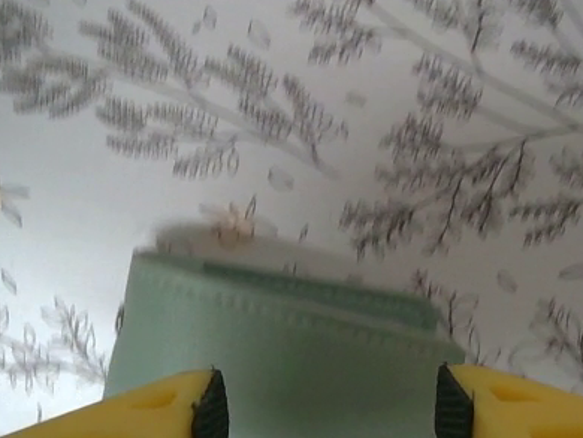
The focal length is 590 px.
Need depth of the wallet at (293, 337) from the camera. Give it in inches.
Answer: About 5.1in.
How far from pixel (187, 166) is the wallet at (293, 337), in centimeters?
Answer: Around 5.0cm, point to point.
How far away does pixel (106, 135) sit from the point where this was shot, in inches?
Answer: The depth is 5.9in.
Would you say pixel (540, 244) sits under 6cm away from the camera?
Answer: No.
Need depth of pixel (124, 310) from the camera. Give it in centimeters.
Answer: It's 14.5cm away.
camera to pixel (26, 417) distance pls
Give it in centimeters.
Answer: That's 15.2cm.
